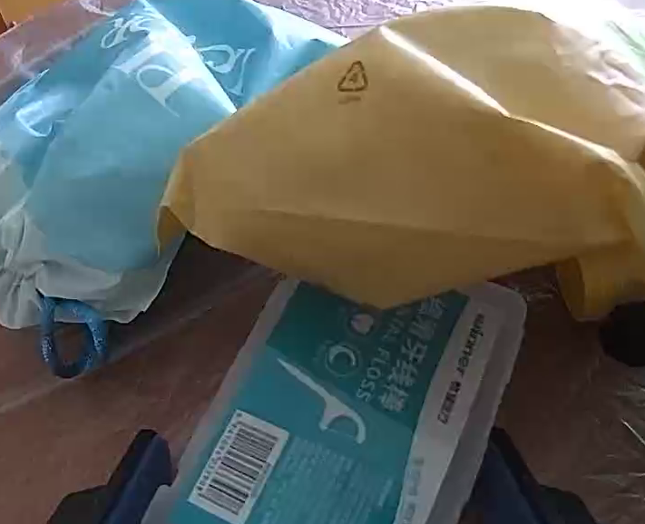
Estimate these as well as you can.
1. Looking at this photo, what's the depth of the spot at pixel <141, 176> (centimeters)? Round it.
The depth is 12 cm.
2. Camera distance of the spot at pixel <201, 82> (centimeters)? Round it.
Roughly 13 cm.
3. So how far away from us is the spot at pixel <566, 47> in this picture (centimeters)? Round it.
About 9 cm from the camera.
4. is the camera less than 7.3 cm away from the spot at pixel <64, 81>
no
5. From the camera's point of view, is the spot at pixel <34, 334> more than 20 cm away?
no
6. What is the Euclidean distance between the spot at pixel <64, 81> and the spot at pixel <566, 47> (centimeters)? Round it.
Roughly 11 cm in a straight line.
